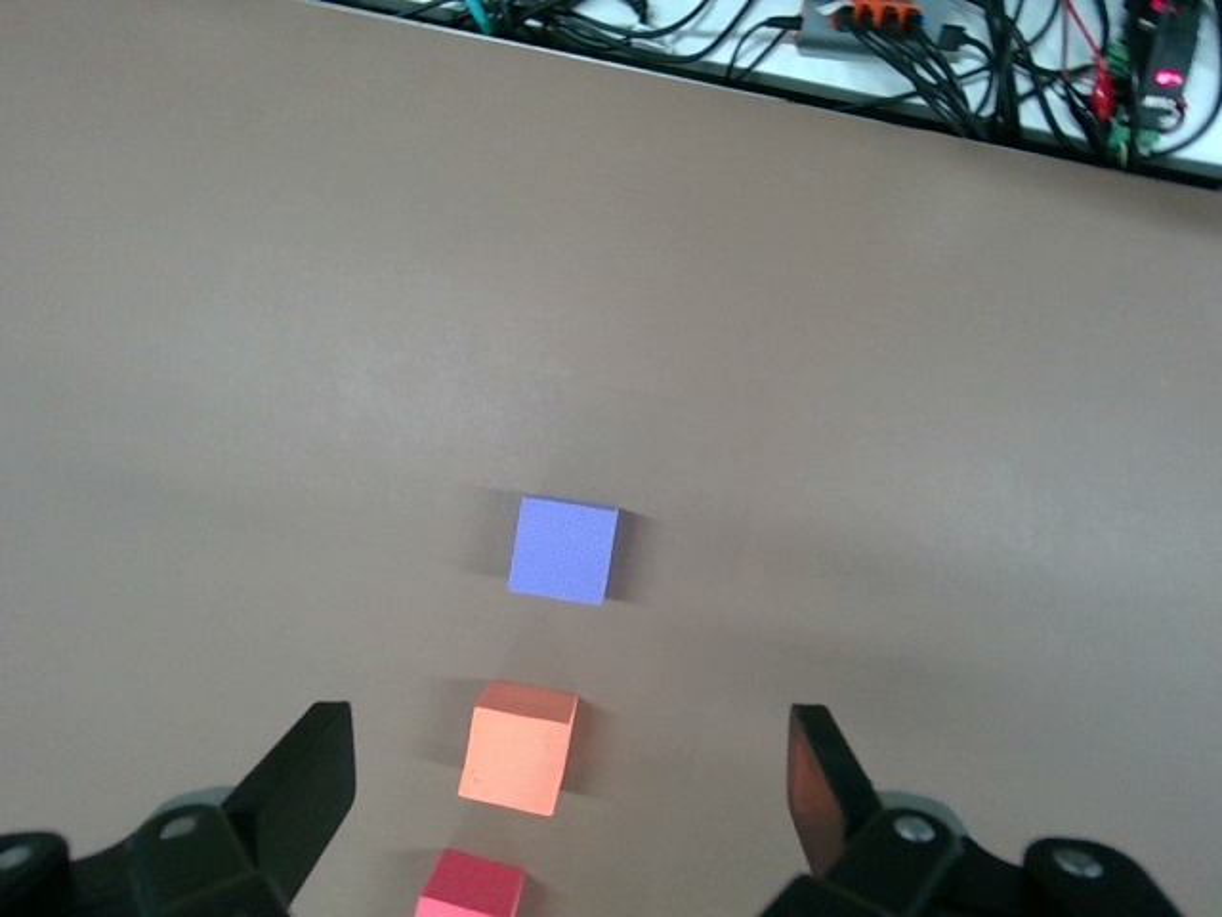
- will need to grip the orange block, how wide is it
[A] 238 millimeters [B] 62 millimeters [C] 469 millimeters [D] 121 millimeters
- [B] 62 millimeters
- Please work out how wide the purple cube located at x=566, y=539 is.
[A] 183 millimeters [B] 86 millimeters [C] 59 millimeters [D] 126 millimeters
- [C] 59 millimeters
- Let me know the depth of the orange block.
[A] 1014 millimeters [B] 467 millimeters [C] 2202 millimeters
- [B] 467 millimeters
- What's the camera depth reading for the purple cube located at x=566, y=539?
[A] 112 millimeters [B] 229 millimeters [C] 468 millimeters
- [C] 468 millimeters
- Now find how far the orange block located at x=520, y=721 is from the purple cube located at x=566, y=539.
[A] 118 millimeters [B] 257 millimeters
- [A] 118 millimeters
